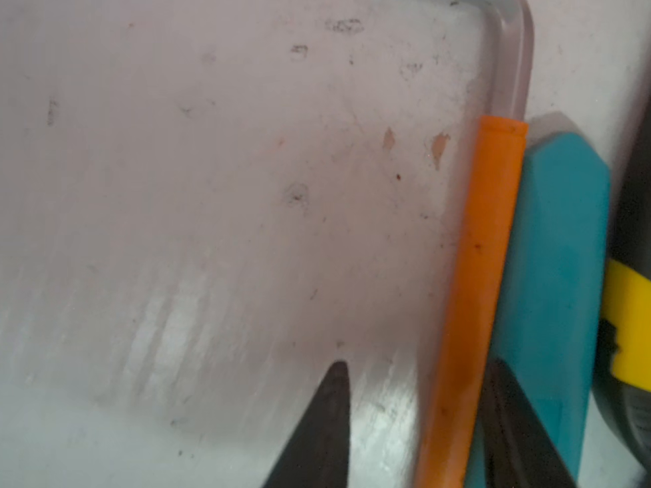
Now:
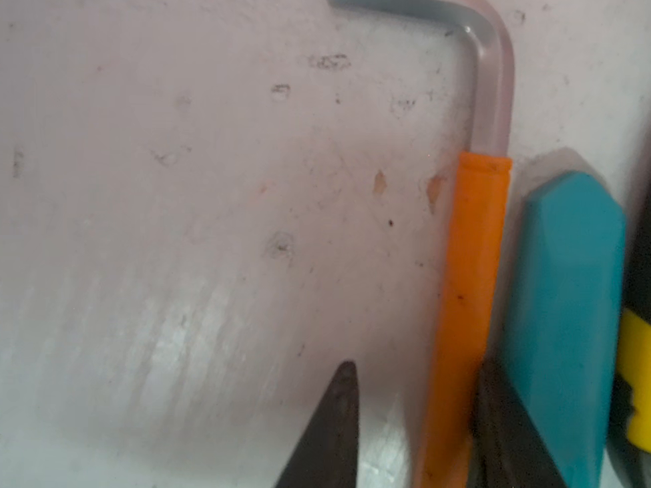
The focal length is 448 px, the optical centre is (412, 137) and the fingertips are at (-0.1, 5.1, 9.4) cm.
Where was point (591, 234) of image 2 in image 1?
[579, 190]
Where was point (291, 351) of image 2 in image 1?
[304, 295]
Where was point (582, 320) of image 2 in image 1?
[571, 268]
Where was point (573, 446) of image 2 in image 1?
[563, 383]
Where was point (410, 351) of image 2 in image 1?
[415, 298]
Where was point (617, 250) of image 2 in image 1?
[603, 205]
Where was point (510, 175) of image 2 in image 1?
[526, 137]
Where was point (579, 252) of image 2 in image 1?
[568, 206]
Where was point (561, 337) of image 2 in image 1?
[552, 283]
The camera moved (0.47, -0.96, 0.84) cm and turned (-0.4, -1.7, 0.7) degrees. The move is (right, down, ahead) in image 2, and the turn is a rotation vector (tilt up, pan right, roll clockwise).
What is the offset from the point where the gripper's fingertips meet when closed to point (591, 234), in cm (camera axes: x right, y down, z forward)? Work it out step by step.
Match in image 1: (579, 190)
Lens distortion: small
With the camera's turn undone = (579, 190) rotated by (0.4, 1.7, -0.7) degrees = (595, 185)
Disparity in y = 185 − 234 = -49 px
Pixels from centre = 185 − 137 = 48 px
Depth = (focal length × move down − pixels from centre × move ahead) ÷ disparity = (448 × (-0.96) − 48 × 0.84) ÷ (-49) = (-430.08 − 40.32) ÷ (-49) = -470.4 ÷ (-49) = 9.6 cm
Right of the camera ≈ 3.8 cm
Down from the camera ≈ 1.9 cm
From the fingertips = (right, down, depth) − fingertips = (3.8, 1.9, 9.6) − (-0.1, 5.1, 9.4) = (3.9, -3.2, 0.2) cm
Between the fingers? no
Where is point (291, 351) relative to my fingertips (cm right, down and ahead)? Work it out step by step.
Match in image 1: (304, 295)
Lens distortion: small
With the camera's turn undone = (304, 295) rotated by (0.4, 1.7, -0.7) degrees = (320, 292)
Disparity in y = 292 − 351 = -59 px
Pixels from centre = 292 − 137 = 155 px
Depth = (focal length × move down − pixels from centre × move ahead) ÷ disparity = (448 × (-0.96) − 155 × 0.84) ÷ (-59) = (-430.08 − 130.2) ÷ (-59) = -560.28 ÷ (-59) = 9.5 cm
Right of the camera ≈ -2.6 cm
Down from the camera ≈ 4.2 cm
From the fingertips = (right, down, depth) − fingertips = (-2.6, 4.2, 9.5) − (-0.1, 5.1, 9.4) = (-2.5, -0.9, 0.1) cm
Between the fingers? maybe
